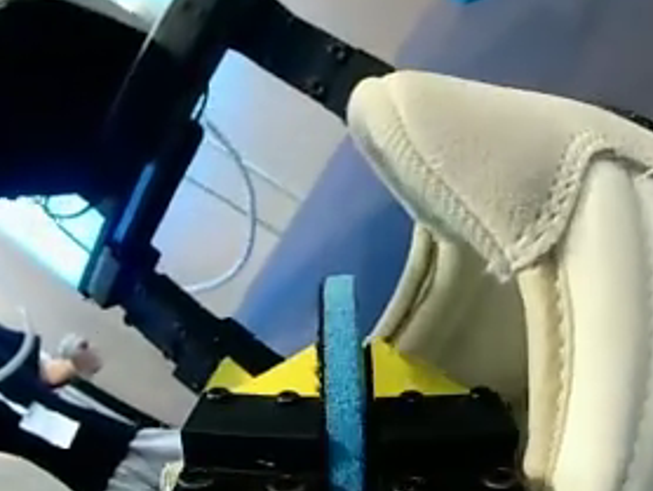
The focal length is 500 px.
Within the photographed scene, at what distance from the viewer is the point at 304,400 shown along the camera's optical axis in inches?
3.64

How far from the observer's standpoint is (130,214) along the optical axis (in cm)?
17.1

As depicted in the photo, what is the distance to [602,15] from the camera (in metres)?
0.243

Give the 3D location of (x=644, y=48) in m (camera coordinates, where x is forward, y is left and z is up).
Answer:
(0.194, -0.159, 0.092)

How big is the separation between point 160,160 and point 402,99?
0.111 metres

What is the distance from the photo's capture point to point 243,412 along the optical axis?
0.287 feet

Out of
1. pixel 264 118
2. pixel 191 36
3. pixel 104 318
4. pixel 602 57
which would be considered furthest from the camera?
pixel 104 318

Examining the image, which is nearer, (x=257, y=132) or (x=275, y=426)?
(x=275, y=426)

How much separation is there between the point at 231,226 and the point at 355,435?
2114mm

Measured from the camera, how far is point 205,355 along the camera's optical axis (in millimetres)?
163

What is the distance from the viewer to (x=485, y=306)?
11.9cm

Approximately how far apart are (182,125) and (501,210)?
121 mm

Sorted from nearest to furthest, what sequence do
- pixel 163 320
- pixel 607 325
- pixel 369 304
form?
1. pixel 607 325
2. pixel 163 320
3. pixel 369 304

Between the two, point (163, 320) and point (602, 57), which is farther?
point (602, 57)

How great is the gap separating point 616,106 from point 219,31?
0.184 metres

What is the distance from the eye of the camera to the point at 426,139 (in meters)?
0.075

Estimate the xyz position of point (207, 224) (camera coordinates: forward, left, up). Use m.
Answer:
(2.139, 0.522, 0.084)

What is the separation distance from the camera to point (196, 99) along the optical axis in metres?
0.157

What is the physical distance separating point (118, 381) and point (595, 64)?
9.075 ft

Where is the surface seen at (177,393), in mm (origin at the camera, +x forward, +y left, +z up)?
(2556, 812, -831)

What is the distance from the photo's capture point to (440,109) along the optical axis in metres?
0.076

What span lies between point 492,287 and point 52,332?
2.756 meters
